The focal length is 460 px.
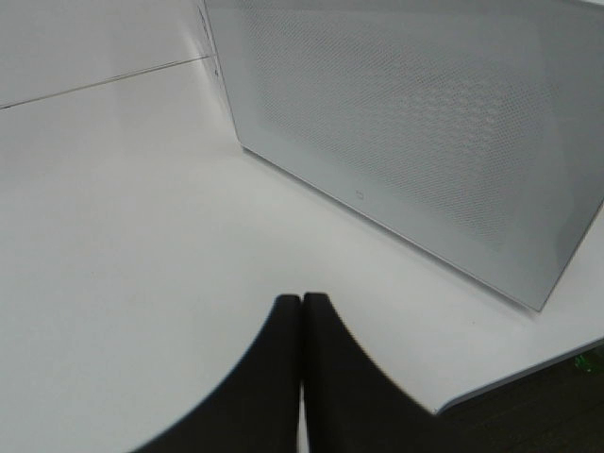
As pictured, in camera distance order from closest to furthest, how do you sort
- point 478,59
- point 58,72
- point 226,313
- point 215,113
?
point 478,59
point 226,313
point 215,113
point 58,72

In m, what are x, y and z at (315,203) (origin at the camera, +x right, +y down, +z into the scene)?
(0.016, -0.003, 0.486)

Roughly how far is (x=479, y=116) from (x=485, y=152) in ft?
0.086

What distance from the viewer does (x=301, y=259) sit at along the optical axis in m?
0.440

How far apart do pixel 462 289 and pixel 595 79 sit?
217mm

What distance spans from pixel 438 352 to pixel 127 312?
0.268 meters

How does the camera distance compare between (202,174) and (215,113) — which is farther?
(215,113)

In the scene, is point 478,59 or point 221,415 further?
point 478,59

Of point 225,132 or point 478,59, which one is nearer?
point 478,59

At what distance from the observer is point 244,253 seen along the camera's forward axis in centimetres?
45.1

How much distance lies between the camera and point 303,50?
37.9cm

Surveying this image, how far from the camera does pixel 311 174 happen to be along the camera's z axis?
48.7 centimetres

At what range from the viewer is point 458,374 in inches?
13.99

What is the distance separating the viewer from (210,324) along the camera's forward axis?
1.322ft

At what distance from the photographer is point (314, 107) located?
0.411 m

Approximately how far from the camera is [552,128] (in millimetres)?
263

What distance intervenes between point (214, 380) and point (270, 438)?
1.091 feet

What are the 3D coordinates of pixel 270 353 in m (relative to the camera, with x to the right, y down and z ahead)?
(-0.006, 0.027, 0.087)

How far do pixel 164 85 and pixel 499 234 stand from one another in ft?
1.657

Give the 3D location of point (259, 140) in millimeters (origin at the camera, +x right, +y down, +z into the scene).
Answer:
(-46, -74, 520)

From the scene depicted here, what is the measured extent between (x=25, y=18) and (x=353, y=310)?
1.913 ft

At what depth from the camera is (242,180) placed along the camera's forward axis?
1.706 ft

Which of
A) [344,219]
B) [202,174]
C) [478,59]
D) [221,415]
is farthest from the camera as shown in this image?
[202,174]
